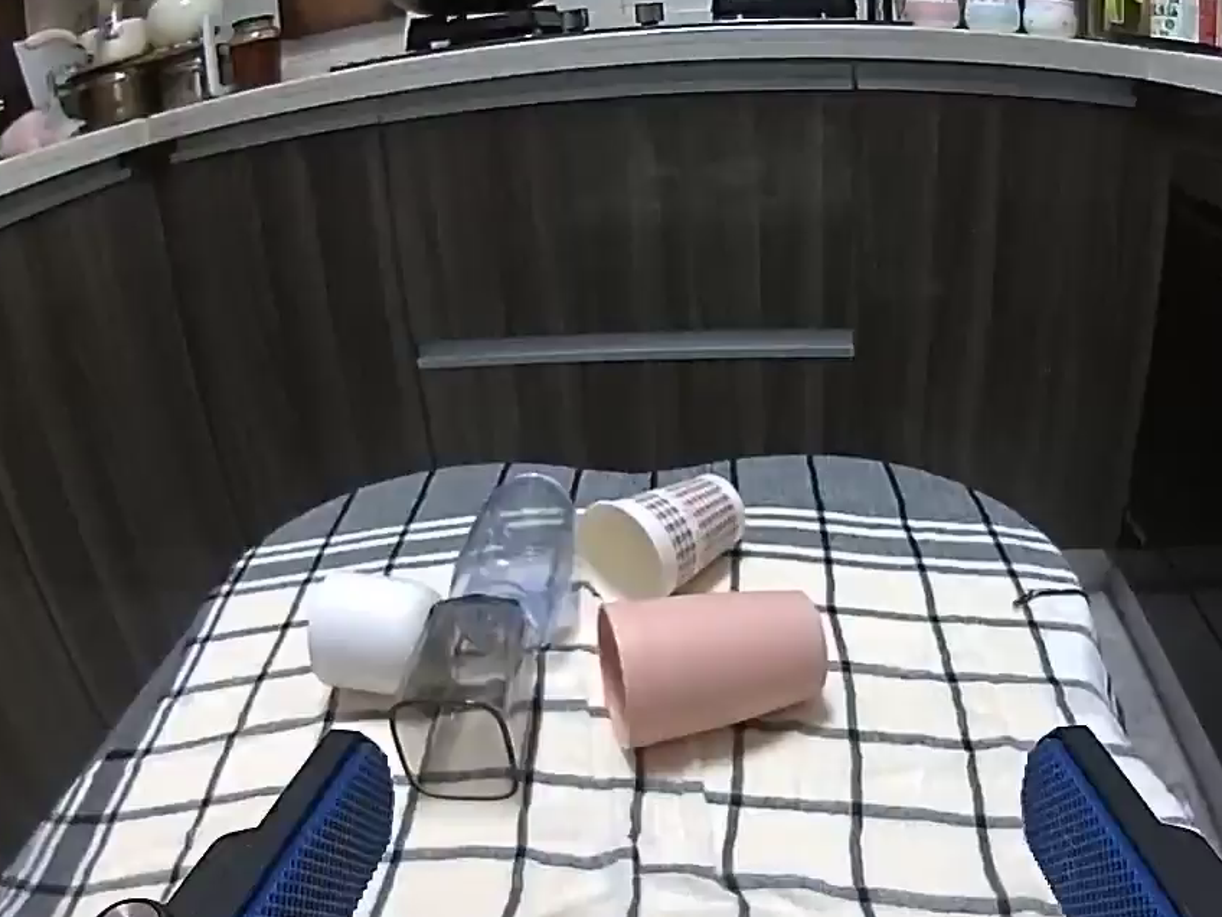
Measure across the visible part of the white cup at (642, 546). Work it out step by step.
True size ≈ 10.4 cm
Edge pixels: (587, 561), (744, 519)
Size in pixels = √((744 - 587)² + (561 - 519)²) = 163 px
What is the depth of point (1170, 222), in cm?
96.2
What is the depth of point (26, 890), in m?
0.33
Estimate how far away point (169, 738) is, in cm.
44.2
